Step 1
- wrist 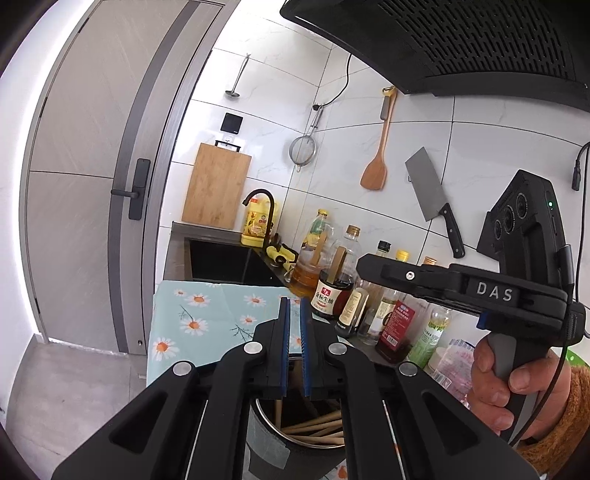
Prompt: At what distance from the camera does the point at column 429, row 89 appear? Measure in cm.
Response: 43.3 cm

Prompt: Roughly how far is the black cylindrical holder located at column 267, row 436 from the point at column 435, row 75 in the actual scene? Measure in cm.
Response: 73.6 cm

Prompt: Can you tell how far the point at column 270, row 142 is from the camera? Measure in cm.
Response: 103.4 cm

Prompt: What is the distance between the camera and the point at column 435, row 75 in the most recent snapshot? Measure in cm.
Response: 37.9 cm

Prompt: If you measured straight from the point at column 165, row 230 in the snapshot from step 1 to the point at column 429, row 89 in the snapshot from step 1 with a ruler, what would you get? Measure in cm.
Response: 117.0 cm

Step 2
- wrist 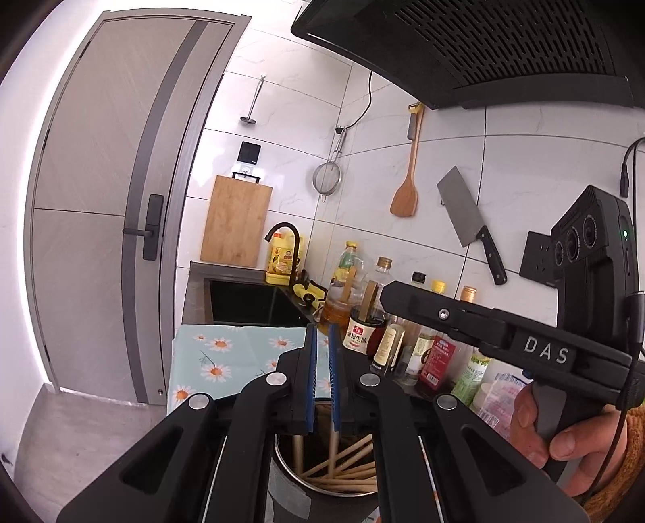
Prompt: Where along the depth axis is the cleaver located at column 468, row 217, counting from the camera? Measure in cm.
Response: 47.9 cm

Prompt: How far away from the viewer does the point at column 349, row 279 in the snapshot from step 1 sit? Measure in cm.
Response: 59.4 cm

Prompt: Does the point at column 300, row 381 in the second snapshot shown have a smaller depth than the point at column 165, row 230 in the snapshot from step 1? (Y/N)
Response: Y

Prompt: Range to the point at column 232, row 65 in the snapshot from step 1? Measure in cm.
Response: 80.3 cm

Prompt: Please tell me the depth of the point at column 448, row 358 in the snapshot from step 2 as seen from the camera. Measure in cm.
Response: 43.5 cm

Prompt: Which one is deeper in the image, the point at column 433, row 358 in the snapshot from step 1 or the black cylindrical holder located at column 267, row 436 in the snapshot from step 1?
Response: The point at column 433, row 358 in the snapshot from step 1

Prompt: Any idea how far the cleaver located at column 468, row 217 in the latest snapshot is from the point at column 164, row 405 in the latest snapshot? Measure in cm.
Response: 167.1 cm

